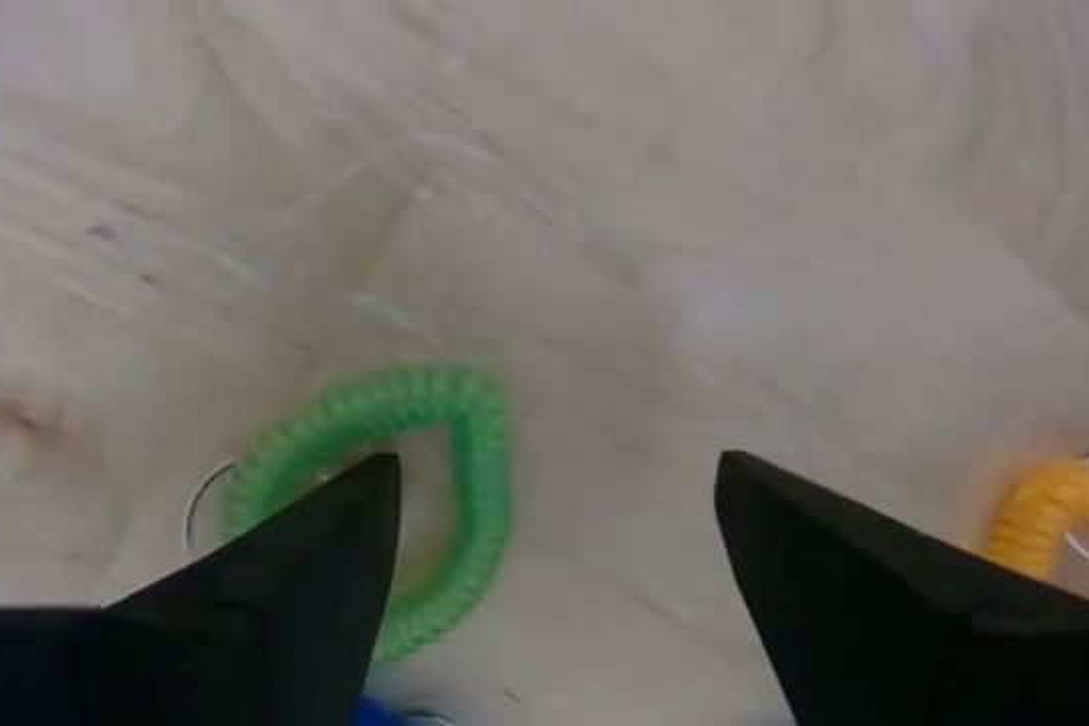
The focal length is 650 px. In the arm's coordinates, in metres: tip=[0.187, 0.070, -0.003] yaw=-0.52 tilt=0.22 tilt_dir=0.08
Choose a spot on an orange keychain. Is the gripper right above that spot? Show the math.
Orange keychain: at (1067, 493)
Spot straight below the gripper: (538, 455)
Error right in the picture ≈ 0.111 m
Error up in the picture ≈ -0.013 m
Picture right, in the arm's axes = (cos(yaw), sin(yaw)) = (cos(-0.52), sin(-0.52)) = (0.868, -0.497)
Picture up, in the arm's axes = (-sin(yaw), cos(yaw)) = (0.497, 0.868)
Move = error right · picture right + error up · picture up = 0.111 · (0.868, -0.497) + (-0.013) · (0.497, 0.868) = (0.090, -0.066) m
New position = tip + move = (0.187, 0.070) + (0.090, -0.066) = (0.277, 0.004) m
Distance to move = √(0.090² + (-0.066)²) = 0.112 m
Lined up (within 0.02 m)? 0.112 ≥ 0.02, so no
